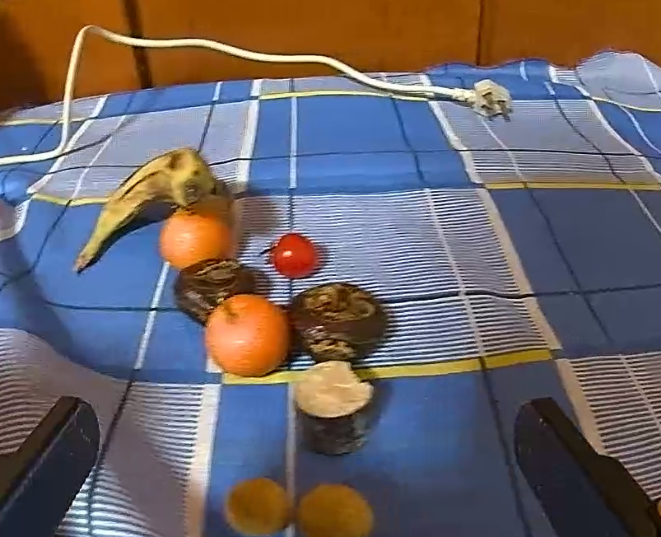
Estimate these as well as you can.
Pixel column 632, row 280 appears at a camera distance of 280 millimeters.
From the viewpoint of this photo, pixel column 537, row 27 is 499 millimeters away.
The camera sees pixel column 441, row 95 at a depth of 467 millimeters.
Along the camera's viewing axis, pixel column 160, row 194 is 299 millimeters out.
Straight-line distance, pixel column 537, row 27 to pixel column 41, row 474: 601 millimeters.
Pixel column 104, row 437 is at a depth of 204 millimeters.
